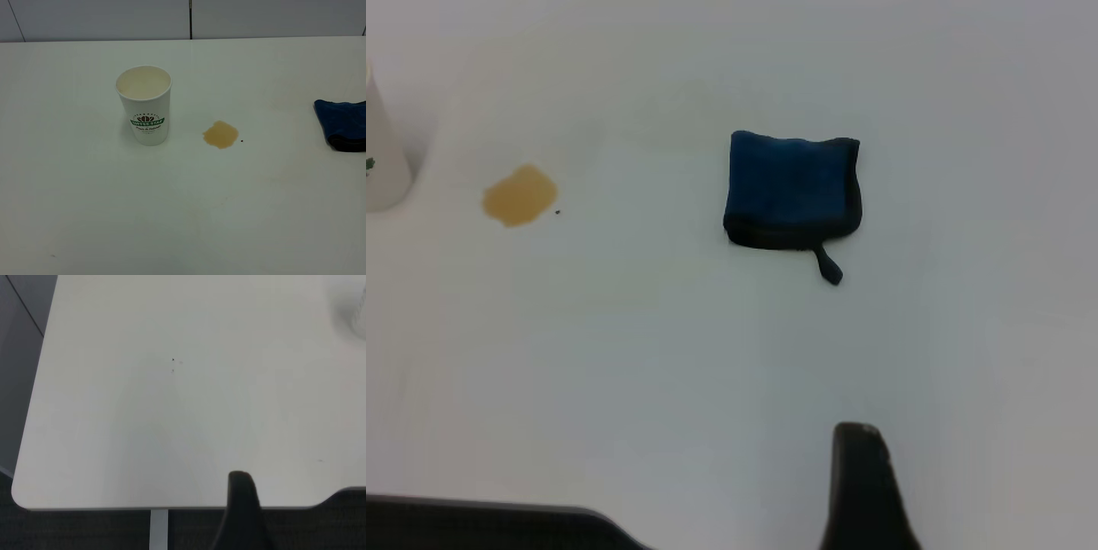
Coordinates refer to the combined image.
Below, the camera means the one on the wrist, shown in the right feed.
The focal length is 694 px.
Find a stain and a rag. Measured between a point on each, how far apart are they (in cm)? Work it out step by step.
Stain: pixel (519, 195), depth ≈ 60.5 cm
Rag: pixel (792, 189), depth ≈ 58.2 cm
Offset across the image ≈ 23.4 cm
Depth offset = 60.5 − 58.2 = 2.3 cm
Distance = √(offset across the image² + depth offset²) = √(23.4² + 2.3²) = 23.5 cm
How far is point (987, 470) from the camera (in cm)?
45.3
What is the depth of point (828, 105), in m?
0.652
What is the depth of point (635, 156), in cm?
62.6
